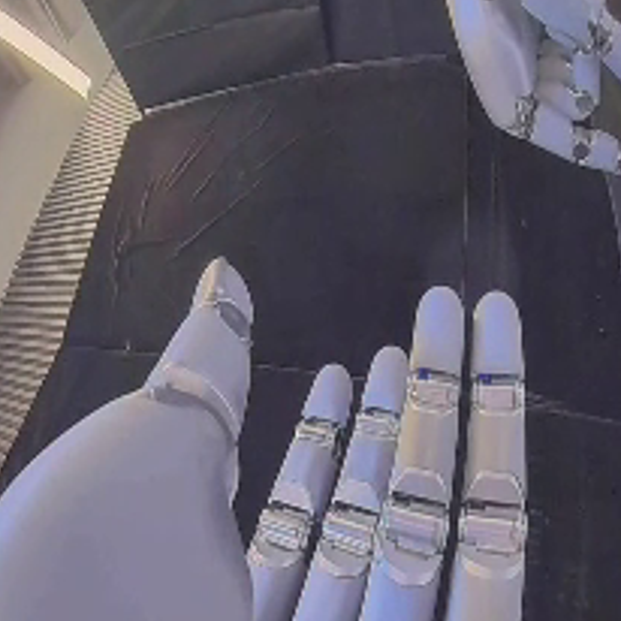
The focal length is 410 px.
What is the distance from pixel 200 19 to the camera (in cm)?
119.3

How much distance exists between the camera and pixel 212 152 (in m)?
1.202

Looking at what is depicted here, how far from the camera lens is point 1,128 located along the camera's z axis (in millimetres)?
1837

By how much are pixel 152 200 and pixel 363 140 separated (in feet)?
2.026

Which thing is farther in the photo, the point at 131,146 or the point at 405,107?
the point at 131,146

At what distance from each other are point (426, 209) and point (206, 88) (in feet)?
2.787

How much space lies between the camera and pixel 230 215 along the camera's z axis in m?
1.053

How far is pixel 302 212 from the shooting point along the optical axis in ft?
3.286

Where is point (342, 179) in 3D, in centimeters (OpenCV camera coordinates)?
(8.3, -26.0, 103.0)

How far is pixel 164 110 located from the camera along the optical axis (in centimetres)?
140.4

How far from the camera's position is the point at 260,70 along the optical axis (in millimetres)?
1316

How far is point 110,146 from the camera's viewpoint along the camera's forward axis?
4.651ft

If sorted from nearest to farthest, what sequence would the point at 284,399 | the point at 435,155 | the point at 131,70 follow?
the point at 284,399, the point at 435,155, the point at 131,70

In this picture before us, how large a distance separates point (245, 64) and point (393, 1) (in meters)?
0.493

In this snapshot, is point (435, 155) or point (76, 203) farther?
point (76, 203)

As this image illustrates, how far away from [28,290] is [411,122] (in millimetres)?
1266

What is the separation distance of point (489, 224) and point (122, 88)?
5.048 ft

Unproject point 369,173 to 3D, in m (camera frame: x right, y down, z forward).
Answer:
(0.149, -0.271, 1.022)

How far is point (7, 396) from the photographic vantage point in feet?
3.220

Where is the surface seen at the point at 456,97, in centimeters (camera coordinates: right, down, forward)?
(42.0, -47.9, 111.4)

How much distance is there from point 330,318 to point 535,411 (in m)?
0.413

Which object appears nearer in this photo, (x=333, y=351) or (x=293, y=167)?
(x=333, y=351)

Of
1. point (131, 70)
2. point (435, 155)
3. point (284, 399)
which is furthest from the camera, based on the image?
point (131, 70)
